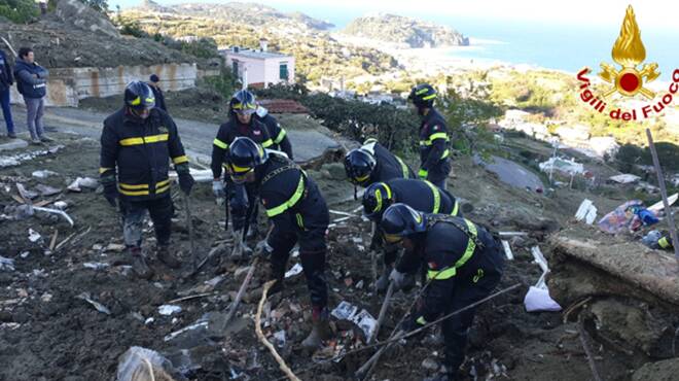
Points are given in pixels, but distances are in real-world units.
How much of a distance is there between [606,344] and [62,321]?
4792 millimetres

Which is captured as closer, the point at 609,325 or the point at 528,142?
the point at 609,325

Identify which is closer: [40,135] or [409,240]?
[409,240]

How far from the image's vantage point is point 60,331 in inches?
179

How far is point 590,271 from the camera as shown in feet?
13.0

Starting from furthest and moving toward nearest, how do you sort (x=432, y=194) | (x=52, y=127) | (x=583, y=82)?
(x=52, y=127) > (x=432, y=194) > (x=583, y=82)

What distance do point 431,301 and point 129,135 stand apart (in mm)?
3477

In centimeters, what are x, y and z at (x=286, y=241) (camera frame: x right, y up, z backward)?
(-52, -50, -482)

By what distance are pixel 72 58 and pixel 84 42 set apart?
62.8 inches

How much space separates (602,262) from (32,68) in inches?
357

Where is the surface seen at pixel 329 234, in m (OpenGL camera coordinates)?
(-0.13, -0.58, -6.55)

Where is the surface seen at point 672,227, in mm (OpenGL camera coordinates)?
(2173, -238, -3219)

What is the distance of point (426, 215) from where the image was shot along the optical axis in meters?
3.81

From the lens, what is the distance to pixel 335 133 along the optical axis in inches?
632

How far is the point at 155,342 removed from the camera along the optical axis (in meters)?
4.52

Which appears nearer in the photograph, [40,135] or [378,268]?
[378,268]

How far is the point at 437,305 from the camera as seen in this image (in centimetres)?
367

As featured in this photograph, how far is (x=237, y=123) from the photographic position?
574 cm

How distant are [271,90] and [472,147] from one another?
31.2 ft

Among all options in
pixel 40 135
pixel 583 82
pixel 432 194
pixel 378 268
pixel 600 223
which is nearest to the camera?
pixel 583 82

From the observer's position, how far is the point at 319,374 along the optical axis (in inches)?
165

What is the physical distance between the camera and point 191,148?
1115 cm

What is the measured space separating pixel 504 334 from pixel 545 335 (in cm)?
36
